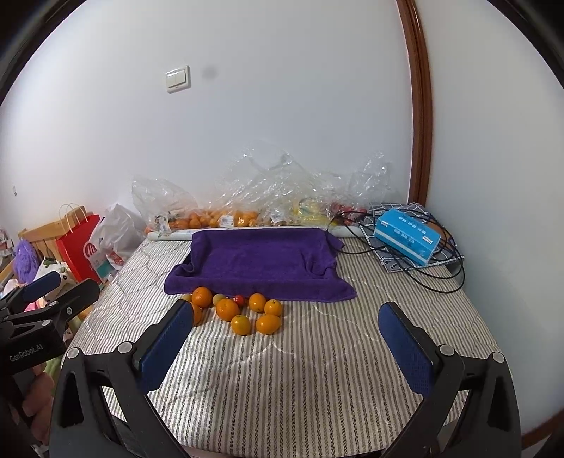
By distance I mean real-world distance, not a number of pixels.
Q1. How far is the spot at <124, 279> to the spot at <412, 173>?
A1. 97.5 cm

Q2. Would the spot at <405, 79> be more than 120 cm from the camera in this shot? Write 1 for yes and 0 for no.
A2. 0

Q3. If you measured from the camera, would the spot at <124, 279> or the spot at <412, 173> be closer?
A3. The spot at <124, 279>

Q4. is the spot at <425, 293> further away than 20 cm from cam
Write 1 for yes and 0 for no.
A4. 1

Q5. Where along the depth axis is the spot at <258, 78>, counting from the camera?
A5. 52.1 cm

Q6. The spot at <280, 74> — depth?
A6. 51.6 cm

